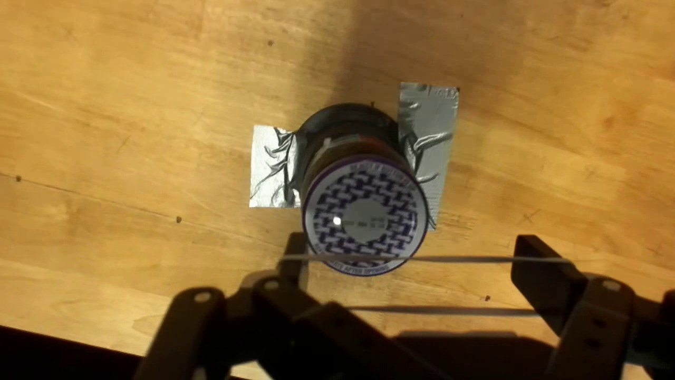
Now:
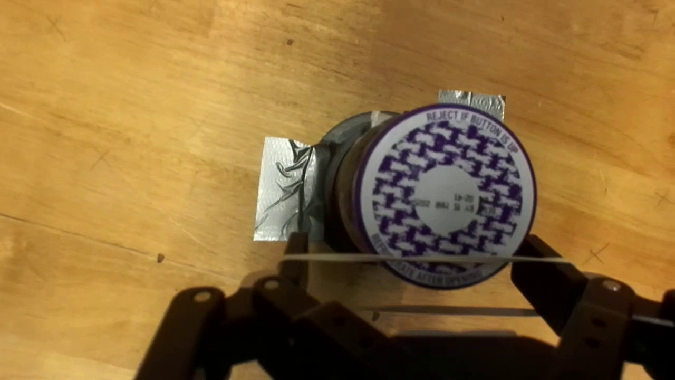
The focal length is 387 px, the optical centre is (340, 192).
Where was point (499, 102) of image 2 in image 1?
[454, 93]
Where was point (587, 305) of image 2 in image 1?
on the gripper
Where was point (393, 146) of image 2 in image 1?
[327, 188]
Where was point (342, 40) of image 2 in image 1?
[316, 40]
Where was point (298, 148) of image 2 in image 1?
[281, 134]
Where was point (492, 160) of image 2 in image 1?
[397, 195]
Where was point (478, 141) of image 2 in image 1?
[387, 183]
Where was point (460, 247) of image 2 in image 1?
[375, 251]
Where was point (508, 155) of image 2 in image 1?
[408, 192]
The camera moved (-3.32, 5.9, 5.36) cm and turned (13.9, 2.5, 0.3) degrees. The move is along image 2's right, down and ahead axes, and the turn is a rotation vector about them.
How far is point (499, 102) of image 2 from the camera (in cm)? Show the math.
In image 1: (454, 93)
Lens distortion: small
Without the rotation = (454, 93) rotated by (-13.9, -2.5, -0.3) degrees = (432, 189)
Parallax in y = 189 - 102 = 87 px
Pixels from centre = 189 - 192 = -3 px
Depth = (focal length · move down - pixels from centre · move ahead) / parallax = (387 · 5.9 - (-3) · 5.36) / 87 = (2283.3 - (-16.08)) / 87 = 2299.38 / 87 = 26.4 cm
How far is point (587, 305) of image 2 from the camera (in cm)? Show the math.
In image 1: it moves with the camera, so can't triangulate
Depth by eye ≈ 9.9 cm
